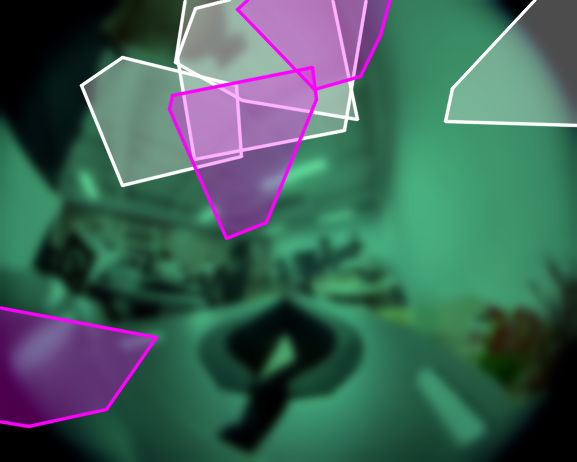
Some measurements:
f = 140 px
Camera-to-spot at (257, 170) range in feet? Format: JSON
{"answer_ft": 9.2}
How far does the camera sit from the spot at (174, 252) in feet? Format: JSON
{"answer_ft": 11.8}
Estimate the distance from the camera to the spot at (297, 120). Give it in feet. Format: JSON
{"answer_ft": 5.7}
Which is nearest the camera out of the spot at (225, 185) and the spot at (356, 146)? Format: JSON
{"answer": "spot at (356, 146)"}
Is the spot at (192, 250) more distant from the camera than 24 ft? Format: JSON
{"answer": false}
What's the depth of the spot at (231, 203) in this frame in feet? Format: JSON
{"answer_ft": 14.1}
